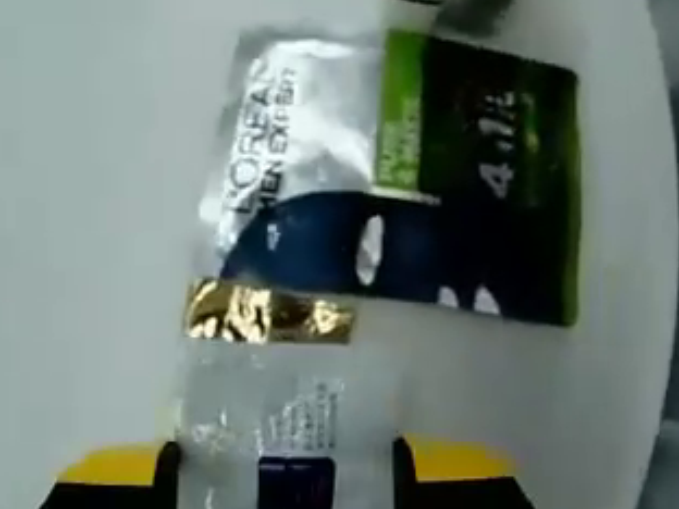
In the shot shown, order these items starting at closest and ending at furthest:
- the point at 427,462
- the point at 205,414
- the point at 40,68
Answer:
1. the point at 427,462
2. the point at 205,414
3. the point at 40,68

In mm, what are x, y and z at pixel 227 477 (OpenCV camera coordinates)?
(-32, 68, 125)

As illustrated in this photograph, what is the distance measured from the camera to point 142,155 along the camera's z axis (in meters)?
0.177

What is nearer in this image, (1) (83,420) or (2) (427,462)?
(2) (427,462)

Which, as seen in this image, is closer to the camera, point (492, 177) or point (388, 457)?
point (388, 457)

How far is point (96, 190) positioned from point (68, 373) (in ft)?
0.259

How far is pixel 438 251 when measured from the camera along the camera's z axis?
0.176m

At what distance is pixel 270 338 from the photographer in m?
0.170

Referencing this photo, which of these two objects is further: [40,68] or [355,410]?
[40,68]

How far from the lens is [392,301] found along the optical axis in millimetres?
174

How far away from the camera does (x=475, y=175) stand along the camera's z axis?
18.0 cm

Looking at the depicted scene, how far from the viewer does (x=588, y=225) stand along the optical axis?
0.606 feet

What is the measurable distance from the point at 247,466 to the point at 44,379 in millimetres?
103

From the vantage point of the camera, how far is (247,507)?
125mm

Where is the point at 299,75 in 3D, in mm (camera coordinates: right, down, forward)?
(-15, -76, 184)

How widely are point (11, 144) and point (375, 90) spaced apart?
6.75 inches

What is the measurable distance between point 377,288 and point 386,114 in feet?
0.230

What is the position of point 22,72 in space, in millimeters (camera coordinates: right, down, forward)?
(-157, -94, 180)

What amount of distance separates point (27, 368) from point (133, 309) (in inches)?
2.35

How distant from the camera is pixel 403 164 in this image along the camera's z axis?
0.587 ft

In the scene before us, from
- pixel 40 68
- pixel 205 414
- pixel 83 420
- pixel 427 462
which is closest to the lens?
pixel 427 462

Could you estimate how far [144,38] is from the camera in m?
0.185

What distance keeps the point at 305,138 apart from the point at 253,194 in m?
0.031
